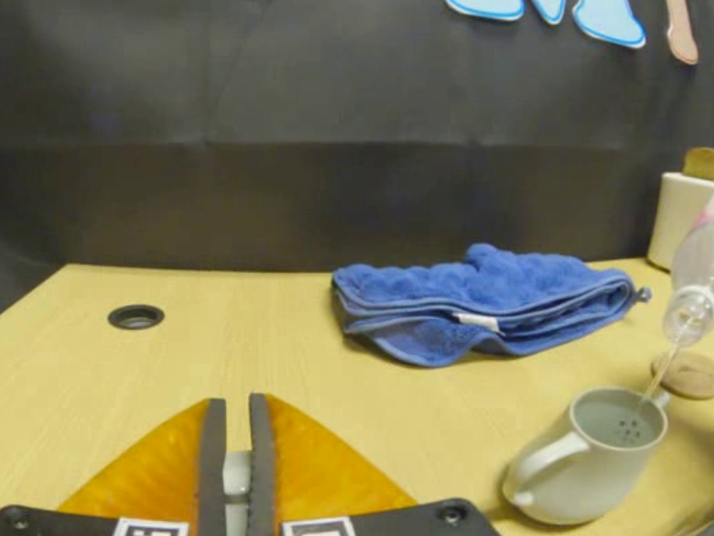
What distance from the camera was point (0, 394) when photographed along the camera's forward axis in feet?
0.730

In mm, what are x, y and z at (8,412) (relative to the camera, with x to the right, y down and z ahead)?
(-218, 123, 209)

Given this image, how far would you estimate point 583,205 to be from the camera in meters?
0.598

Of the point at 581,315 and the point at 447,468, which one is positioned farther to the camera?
the point at 581,315

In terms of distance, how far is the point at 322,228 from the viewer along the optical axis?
53.3 cm

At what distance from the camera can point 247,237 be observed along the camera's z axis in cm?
52.3

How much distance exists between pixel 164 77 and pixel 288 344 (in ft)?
1.166

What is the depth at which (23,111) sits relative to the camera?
0.369 metres

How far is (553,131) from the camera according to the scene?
1.773 ft

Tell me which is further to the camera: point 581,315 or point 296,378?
point 581,315

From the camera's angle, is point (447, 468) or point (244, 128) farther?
point (244, 128)

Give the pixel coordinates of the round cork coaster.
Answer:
(692,374)

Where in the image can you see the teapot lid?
[233, 493]

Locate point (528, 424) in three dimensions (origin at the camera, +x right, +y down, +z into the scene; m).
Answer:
(0.134, 0.132, 0.289)

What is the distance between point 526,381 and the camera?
0.349m

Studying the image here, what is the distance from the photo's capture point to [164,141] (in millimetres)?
440

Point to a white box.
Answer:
[676, 214]

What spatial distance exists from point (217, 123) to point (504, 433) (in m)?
0.446

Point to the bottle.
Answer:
(709,261)

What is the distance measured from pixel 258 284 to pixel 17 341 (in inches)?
11.52

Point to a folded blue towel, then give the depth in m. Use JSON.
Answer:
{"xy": [477, 310], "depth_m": 0.392}

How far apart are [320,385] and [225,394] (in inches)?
2.94

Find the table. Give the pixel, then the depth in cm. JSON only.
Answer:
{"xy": [15, 418], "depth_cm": 20.7}
